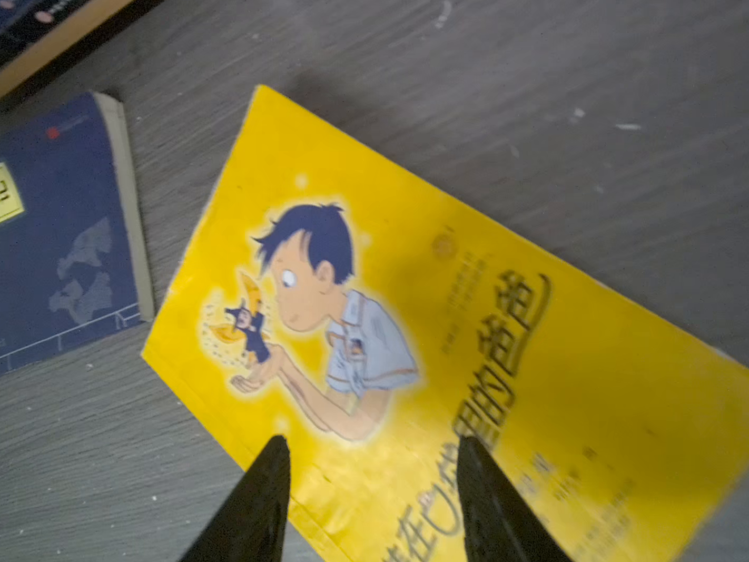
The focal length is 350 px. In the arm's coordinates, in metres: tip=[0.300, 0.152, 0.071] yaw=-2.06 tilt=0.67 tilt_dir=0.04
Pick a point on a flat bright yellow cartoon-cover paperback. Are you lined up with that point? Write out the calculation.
Flat bright yellow cartoon-cover paperback: at (602, 397)
Where the gripper would land if it went straight down: (414, 403)
Gap right in the picture: about 0.063 m
Gap up in the picture: about 0.007 m
Picture right, in the arm's axes = (cos(yaw), sin(yaw)) = (cos(-2.06), sin(-2.06)) = (-0.470, -0.883)
Picture up, in the arm's axes = (-sin(yaw), cos(yaw)) = (0.883, -0.470)
Move = gap right * picture right + gap up * picture up = 0.063 * (-0.470, -0.883) + 0.007 * (0.883, -0.470) = (-0.023, -0.059) m
Goal = tip + move = (0.300, 0.152) + (-0.023, -0.059) = (0.277, 0.093) m
Distance to move = sqrt((-0.023)^2 + (-0.059)^2) = 0.063 m
Lined up (within 0.02 m)? 0.063 >= 0.02, so no
